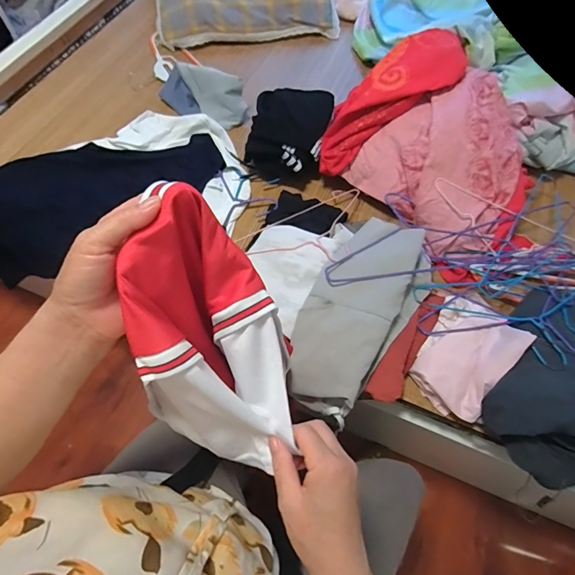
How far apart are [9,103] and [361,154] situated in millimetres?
904

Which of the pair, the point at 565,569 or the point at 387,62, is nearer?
the point at 387,62

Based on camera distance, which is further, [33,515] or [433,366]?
[433,366]

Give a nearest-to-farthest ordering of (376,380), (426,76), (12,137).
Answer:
(376,380)
(426,76)
(12,137)

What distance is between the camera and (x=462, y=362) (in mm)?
665

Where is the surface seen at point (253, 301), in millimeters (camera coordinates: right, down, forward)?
(-30, 12, 333)

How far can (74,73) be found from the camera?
1039 millimetres

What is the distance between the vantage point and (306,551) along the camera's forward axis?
0.292m

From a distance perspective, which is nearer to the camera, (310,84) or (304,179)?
(304,179)

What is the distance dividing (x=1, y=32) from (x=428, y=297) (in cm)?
162.7

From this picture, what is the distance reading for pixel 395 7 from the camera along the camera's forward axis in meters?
1.156

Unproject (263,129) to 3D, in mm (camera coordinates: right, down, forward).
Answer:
(-53, -348, 831)

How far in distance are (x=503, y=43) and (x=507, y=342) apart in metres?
0.778

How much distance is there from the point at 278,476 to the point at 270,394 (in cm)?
7.0

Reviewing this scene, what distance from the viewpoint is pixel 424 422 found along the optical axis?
70.7 centimetres

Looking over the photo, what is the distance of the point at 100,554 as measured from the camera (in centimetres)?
25.7

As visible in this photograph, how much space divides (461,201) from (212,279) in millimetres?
647

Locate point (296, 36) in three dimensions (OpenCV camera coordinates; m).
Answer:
(0.028, -0.766, 1.154)

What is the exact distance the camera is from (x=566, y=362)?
61.5cm

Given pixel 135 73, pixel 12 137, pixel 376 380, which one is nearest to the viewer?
pixel 376 380

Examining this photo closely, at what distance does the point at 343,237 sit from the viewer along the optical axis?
2.467 ft

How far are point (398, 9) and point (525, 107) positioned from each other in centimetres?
59.3

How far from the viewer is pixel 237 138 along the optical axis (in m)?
0.995
